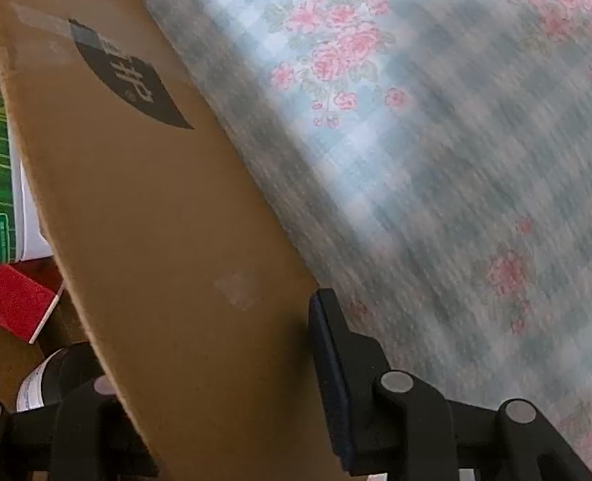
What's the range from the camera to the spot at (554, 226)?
17.4 cm
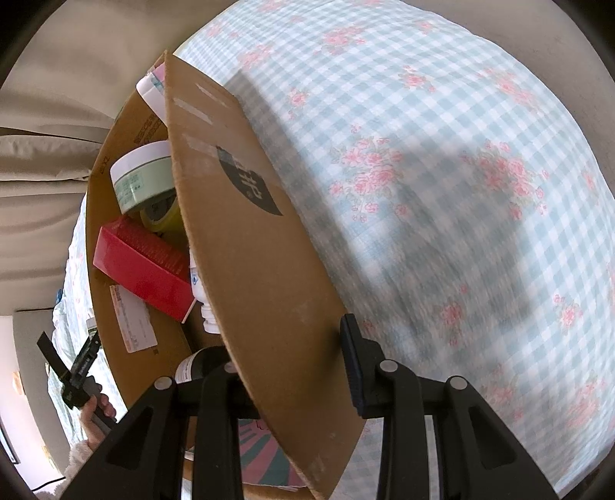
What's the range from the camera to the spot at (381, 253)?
19.7 cm
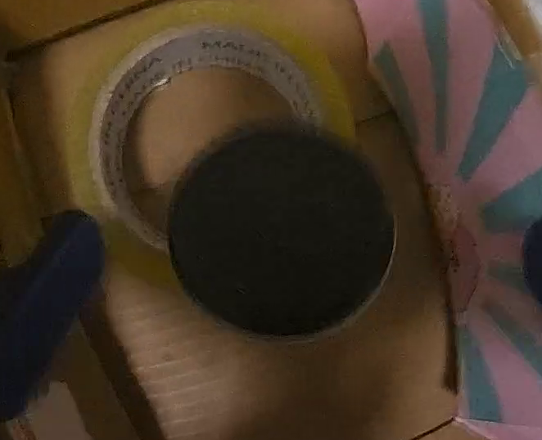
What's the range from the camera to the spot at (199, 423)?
18.7 cm
